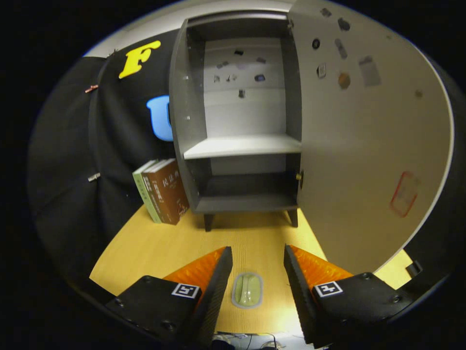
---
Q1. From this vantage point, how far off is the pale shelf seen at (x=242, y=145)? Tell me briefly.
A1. 18.1 inches from the camera.

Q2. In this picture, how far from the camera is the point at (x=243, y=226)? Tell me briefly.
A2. I'd estimate 21.8 inches.

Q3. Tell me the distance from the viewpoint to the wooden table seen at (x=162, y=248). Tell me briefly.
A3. I'd estimate 18.9 inches.

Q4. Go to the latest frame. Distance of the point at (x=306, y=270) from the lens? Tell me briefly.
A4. Maybe 3.2 inches.

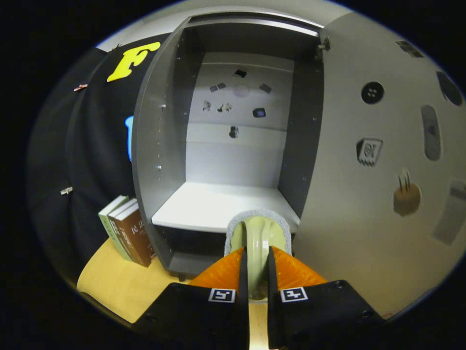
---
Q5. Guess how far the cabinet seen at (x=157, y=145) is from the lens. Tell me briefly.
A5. The depth is 12.9 inches.

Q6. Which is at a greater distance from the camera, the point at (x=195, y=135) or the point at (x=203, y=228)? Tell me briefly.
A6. The point at (x=195, y=135) is further away.

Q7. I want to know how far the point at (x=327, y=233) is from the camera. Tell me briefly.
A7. Its depth is about 8.3 inches.

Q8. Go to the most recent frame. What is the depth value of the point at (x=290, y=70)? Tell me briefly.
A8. I'd estimate 17.5 inches.

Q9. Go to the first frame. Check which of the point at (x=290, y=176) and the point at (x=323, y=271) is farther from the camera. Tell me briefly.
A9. The point at (x=290, y=176), by depth.

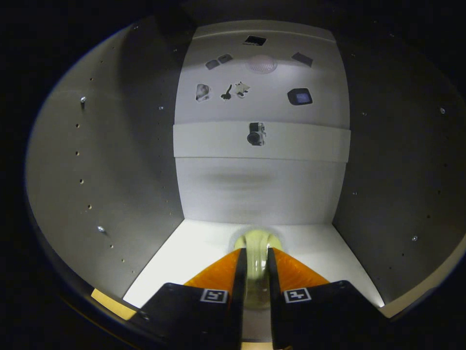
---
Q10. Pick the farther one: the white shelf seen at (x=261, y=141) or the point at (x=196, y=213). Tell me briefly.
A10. Probably the point at (x=196, y=213).

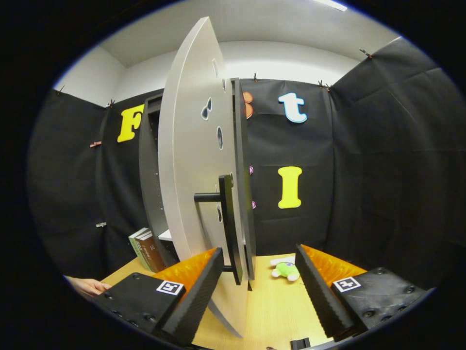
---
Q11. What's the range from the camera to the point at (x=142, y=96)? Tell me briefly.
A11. Approximately 35.3 inches.

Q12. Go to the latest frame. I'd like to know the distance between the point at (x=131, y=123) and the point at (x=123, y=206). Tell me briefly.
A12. It comes to 26.0 inches.

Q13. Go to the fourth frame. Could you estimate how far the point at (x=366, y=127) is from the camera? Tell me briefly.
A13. Depth: 26.0 inches.

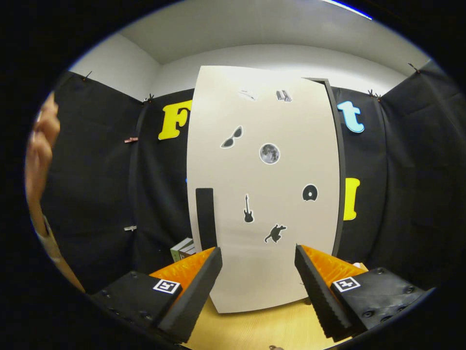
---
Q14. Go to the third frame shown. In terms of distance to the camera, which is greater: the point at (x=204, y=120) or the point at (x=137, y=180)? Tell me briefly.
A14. Probably the point at (x=204, y=120).

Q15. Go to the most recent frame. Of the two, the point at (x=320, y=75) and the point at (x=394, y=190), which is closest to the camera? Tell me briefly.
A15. Pretty sure it's the point at (x=394, y=190).

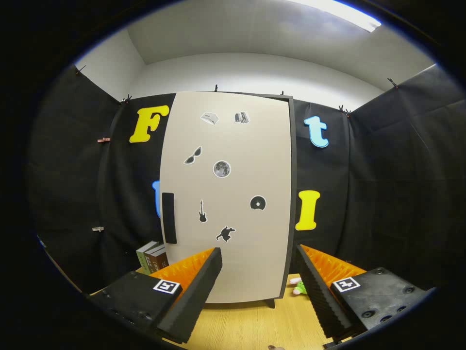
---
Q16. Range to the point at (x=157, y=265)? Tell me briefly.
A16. Somewhere near 19.8 inches.

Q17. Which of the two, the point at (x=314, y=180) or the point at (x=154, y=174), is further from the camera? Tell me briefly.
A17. The point at (x=314, y=180), by depth.

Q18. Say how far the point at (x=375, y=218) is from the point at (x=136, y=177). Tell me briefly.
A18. About 60.8 inches apart.

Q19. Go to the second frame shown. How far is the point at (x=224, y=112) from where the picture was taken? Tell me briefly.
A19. Roughly 19.8 inches from the viewpoint.

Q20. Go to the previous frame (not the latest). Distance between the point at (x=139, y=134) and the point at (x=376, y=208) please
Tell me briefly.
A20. Roughly 71.2 inches in a straight line.

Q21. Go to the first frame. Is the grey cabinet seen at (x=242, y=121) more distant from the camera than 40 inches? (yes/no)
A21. No

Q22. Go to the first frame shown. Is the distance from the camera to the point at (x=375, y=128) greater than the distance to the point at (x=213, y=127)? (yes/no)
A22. No

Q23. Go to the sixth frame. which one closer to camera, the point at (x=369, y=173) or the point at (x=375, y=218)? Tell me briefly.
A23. It looks like the point at (x=375, y=218) is nearer.

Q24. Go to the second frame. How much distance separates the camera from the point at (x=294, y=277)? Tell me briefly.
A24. The depth is 3.0 inches.

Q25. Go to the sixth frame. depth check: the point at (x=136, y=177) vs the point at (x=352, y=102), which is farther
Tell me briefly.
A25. The point at (x=352, y=102) is the more distant one.

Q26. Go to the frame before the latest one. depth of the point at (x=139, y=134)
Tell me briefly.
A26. About 38.9 inches from the camera.

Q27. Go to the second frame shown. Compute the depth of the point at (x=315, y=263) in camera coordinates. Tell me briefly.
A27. It's about 8.7 inches away.

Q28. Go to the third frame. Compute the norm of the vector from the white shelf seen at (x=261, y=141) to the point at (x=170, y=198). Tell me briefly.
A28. Just about 8.3 inches.

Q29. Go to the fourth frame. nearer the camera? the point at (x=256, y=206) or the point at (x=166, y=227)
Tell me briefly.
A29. The point at (x=166, y=227) is the nearer one.

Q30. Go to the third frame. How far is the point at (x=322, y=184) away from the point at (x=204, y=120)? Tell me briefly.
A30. roughly 10.4 inches

